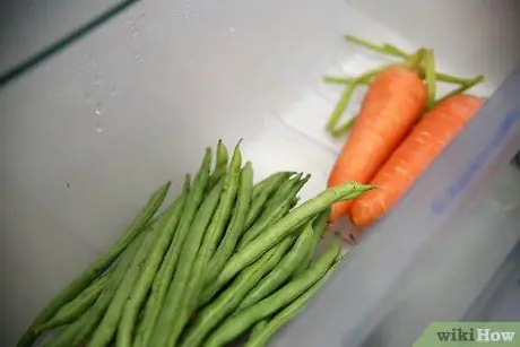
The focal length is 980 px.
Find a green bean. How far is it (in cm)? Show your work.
Location: (215, 228)
Opposite edges: (190, 309), (239, 142)
Apparent size = sqrt((239 - 190)^2 + (309 - 142)^2) = 174 px
Real size ≈ 10.6 cm
Depth = focal length * real size / apparent size = 980 * 10.6 / 174 = 59.7 cm
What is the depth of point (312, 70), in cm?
80.4
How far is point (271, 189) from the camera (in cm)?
63.9
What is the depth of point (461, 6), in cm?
79.3
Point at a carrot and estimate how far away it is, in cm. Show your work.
Location: (378, 128)
Opposite edges: (329, 220), (413, 70)
Apparent size = sqrt((413 - 329)^2 + (220 - 70)^2) = 172 px
Real size ≈ 13.0 cm
Depth = focal length * real size / apparent size = 980 * 13.0 / 172 = 74.1 cm
